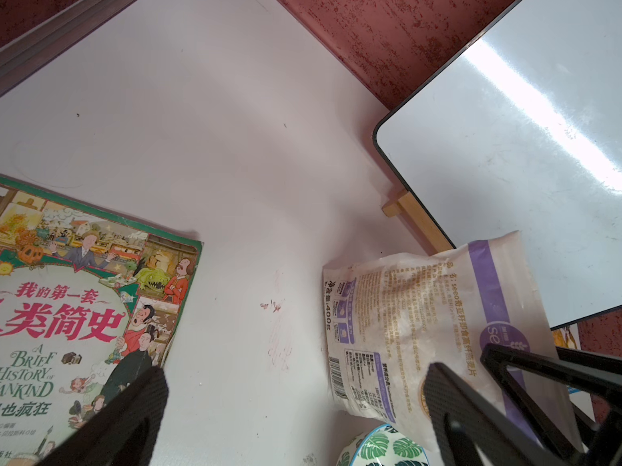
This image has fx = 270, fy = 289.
If an object at the centre and the history picture book were listed from left to right, would the history picture book be listed before or after the centre object?
A: after
B: before
B

Would a small move of the gripper to the camera's left take it farther from the history picture book?
A: no
B: yes
A

